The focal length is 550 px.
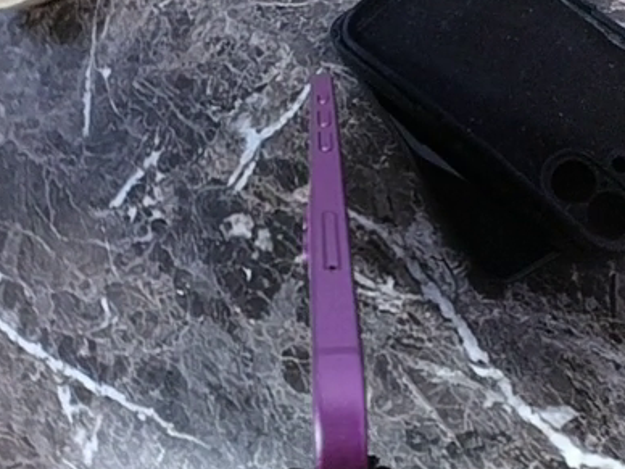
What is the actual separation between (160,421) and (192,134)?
139 millimetres

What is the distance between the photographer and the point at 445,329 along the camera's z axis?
20.5 centimetres

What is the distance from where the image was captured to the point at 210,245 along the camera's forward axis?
250 mm

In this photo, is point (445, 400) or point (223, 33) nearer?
point (445, 400)

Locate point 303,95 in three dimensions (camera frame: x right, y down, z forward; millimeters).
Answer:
(-4, -65, 254)

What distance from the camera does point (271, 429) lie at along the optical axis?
0.218 metres

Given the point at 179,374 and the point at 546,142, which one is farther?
the point at 179,374

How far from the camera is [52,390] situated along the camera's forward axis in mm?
263

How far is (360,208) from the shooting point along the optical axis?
230 millimetres

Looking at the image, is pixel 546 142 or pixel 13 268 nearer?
pixel 546 142

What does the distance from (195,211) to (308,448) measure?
0.120 m

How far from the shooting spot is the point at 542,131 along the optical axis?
0.183 metres

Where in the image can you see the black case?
[529, 89]

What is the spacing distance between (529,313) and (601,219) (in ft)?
0.152

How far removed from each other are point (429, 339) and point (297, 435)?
0.066m

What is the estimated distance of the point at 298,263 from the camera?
0.233 m

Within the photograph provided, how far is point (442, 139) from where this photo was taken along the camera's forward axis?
0.208 metres

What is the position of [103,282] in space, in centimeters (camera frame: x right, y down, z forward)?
(-10.6, 2.5, 26.7)
